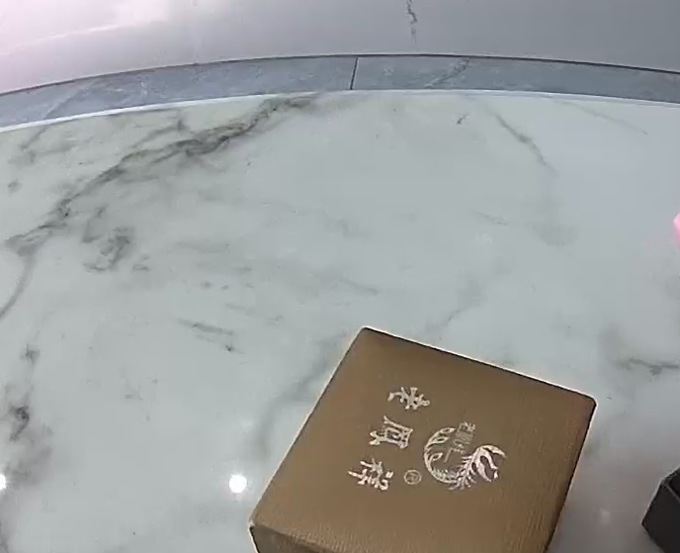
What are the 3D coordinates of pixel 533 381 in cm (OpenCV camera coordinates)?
(4.2, 2.2, 15.5)

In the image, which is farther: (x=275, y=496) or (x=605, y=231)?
(x=605, y=231)

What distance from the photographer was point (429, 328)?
232mm

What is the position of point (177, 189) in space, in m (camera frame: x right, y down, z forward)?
(-0.068, -0.037, 0.302)

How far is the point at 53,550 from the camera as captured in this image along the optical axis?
0.606ft

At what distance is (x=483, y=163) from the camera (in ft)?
0.981

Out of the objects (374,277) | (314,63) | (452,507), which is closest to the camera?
(452,507)

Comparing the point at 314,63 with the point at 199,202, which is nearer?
the point at 199,202

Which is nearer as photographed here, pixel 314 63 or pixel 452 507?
pixel 452 507

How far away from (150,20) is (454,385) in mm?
1258

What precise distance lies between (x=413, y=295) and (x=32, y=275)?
149mm

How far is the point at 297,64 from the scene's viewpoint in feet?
4.164

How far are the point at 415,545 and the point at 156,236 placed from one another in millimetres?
185

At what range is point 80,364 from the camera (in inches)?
9.24

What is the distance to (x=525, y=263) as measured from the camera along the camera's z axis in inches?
9.90

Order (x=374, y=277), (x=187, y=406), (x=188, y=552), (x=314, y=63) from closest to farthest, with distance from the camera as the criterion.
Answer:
(x=188, y=552) → (x=187, y=406) → (x=374, y=277) → (x=314, y=63)

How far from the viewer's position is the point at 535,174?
29.2cm

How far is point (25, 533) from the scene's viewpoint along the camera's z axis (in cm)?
18.9

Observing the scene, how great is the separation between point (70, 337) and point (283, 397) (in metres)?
0.084

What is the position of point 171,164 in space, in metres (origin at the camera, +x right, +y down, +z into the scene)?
(-0.075, -0.050, 0.317)

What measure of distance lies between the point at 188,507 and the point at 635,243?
181 mm

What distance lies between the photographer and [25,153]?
0.343 meters

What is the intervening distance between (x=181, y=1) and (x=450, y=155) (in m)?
1.077
